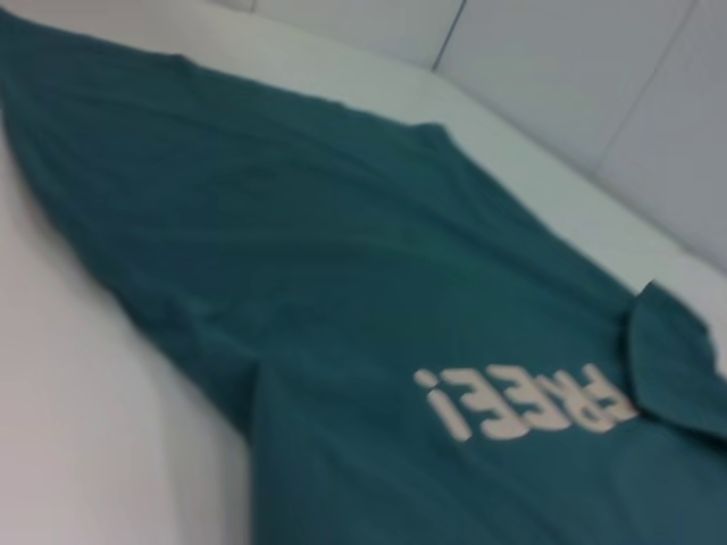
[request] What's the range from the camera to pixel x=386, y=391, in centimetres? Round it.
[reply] approximately 36 cm
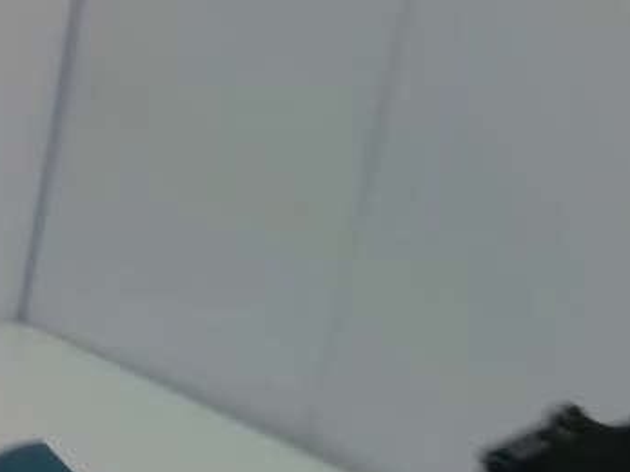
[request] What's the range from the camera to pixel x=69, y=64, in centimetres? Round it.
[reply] approximately 120 cm
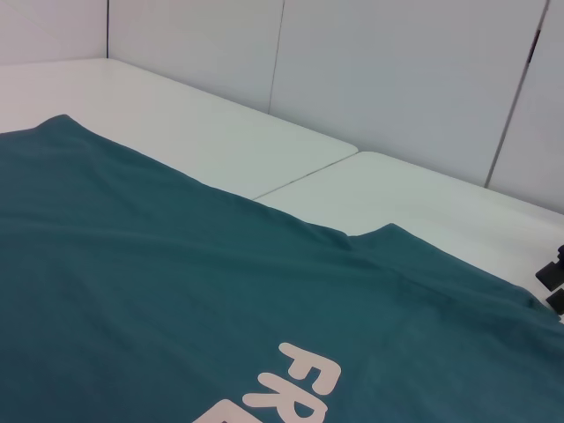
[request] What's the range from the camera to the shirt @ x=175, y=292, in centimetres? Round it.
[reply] approximately 42 cm
